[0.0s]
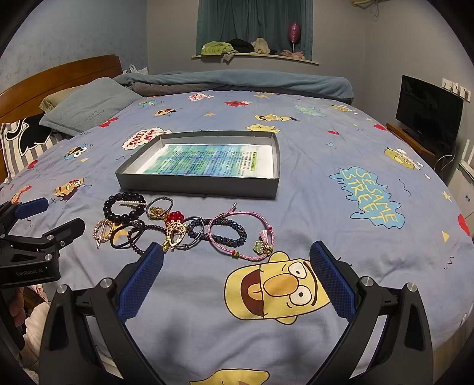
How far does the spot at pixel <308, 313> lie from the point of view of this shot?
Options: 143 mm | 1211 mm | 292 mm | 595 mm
143 mm
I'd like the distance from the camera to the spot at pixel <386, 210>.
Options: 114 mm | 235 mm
235 mm
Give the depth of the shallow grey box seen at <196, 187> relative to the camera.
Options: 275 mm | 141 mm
275 mm
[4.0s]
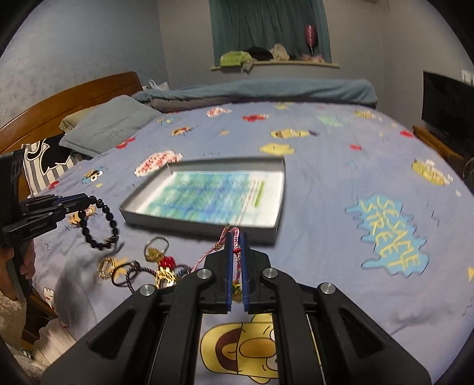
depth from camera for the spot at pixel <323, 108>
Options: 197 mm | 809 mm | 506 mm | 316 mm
809 mm
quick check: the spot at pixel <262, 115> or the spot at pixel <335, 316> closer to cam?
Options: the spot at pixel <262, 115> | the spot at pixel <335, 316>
the spot at pixel <335, 316>
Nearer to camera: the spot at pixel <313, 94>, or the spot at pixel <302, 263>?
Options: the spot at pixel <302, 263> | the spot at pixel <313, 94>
the spot at pixel <302, 263>
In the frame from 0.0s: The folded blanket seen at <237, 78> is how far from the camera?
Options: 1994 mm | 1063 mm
1063 mm
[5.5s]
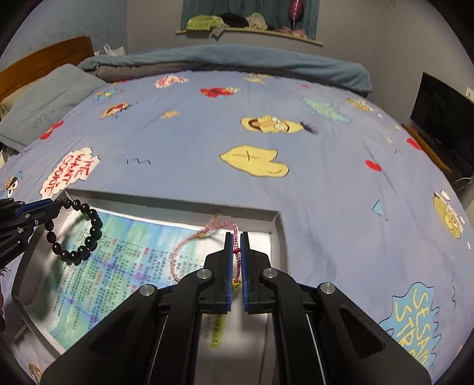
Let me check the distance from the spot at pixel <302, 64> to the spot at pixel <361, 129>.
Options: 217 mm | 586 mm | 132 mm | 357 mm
586 mm
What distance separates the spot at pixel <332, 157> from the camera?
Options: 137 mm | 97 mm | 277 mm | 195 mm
277 mm
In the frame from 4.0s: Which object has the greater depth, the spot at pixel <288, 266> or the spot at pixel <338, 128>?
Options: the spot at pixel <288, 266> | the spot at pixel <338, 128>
the spot at pixel <338, 128>
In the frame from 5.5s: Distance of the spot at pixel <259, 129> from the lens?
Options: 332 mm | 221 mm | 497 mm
332 mm
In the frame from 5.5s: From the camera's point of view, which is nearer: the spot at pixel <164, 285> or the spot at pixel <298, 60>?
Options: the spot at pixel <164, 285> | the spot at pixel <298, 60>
the spot at pixel <164, 285>
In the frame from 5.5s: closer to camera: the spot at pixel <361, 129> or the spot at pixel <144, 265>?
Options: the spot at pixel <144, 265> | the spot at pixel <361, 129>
the spot at pixel <144, 265>
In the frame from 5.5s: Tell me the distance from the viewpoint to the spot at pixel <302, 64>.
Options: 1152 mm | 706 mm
706 mm
